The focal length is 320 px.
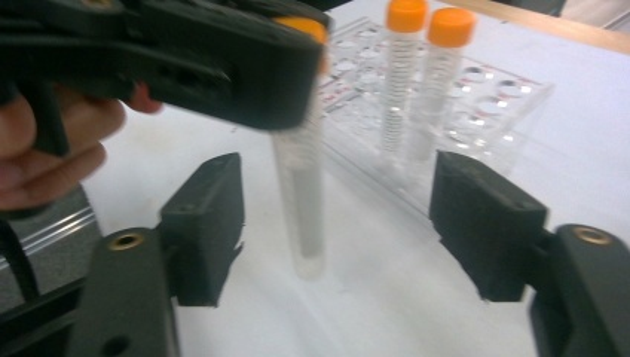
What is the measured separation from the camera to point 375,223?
22.0cm

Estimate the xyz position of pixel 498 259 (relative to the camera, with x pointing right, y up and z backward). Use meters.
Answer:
(0.043, -0.019, -0.075)

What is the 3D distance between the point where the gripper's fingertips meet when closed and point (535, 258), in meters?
0.06

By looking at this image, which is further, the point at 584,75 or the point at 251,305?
the point at 584,75

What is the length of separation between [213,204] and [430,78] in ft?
0.46

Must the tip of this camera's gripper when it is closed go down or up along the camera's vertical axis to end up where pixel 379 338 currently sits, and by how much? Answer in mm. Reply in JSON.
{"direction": "down", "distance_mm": 79}

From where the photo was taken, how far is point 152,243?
0.223ft

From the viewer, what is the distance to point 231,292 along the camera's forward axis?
7.70 inches

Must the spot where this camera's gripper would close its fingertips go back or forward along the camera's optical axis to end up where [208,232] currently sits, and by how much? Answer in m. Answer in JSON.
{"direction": "back", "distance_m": 0.039}

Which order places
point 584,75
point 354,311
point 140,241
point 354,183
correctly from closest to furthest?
point 140,241
point 354,311
point 354,183
point 584,75

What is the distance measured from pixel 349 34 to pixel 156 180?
196 millimetres

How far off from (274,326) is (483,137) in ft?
0.50

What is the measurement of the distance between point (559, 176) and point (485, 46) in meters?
0.20

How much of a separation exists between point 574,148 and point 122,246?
12.14 inches

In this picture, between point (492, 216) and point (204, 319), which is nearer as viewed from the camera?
point (492, 216)

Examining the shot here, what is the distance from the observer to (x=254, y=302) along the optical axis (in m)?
0.19

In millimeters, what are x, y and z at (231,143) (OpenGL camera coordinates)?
(-75, 31, -289)

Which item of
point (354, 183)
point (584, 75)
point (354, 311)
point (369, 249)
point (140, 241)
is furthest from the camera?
point (584, 75)

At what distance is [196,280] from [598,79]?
0.40 meters

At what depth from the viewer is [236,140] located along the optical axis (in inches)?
11.49

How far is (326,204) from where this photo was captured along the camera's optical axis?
0.23 m

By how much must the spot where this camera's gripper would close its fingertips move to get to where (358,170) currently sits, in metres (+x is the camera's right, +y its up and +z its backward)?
(0.026, 0.013, -0.142)

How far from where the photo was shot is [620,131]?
260 millimetres

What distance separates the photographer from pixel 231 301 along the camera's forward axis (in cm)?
19.2

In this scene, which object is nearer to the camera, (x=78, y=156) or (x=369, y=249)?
(x=78, y=156)

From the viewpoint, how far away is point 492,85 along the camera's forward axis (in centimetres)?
19.8

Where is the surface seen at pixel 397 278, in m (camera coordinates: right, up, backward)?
(0.050, -0.060, -0.193)
